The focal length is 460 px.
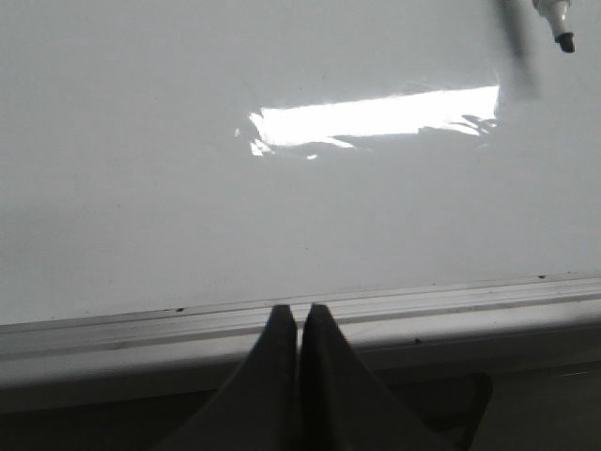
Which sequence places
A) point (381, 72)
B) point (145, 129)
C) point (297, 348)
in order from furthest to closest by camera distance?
1. point (381, 72)
2. point (145, 129)
3. point (297, 348)

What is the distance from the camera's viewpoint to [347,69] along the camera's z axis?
8.73 inches

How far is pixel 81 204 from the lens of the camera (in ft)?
0.617

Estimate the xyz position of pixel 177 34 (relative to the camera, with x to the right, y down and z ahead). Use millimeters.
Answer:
(-56, -79, 212)

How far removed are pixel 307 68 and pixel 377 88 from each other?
3.4cm

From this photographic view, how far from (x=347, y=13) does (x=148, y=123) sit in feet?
0.361

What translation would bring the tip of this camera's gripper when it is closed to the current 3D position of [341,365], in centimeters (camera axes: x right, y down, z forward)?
(0.8, -0.4, -3.3)

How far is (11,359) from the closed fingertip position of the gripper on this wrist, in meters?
0.098

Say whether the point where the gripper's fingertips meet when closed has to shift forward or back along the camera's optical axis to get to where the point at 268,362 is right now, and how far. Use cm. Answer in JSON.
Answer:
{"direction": "back", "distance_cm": 3.2}

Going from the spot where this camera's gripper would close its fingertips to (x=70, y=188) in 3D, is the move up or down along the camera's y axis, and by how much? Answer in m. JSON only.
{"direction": "up", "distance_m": 0.041}

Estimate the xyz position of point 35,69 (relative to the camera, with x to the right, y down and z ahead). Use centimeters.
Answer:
(-11.3, -5.9, 19.9)

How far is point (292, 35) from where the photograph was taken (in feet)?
0.727

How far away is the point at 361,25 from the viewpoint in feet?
0.750

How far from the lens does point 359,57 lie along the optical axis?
22.4 cm

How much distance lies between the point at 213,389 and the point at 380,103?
0.143 metres

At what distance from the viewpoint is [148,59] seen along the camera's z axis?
8.15 inches

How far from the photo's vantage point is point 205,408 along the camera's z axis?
0.071 meters

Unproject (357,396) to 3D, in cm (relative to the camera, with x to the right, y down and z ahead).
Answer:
(0.9, 3.0, 7.5)

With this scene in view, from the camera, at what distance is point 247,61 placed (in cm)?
21.4

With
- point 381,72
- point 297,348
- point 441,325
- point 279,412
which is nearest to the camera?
point 279,412

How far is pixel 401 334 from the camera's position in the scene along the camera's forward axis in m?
0.166

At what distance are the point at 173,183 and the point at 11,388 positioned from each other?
9.0cm

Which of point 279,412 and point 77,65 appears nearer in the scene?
point 279,412

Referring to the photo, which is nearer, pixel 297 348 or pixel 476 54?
pixel 297 348

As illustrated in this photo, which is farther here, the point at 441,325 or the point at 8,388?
the point at 441,325

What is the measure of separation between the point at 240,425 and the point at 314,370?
24 millimetres

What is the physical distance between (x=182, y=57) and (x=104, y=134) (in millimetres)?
49
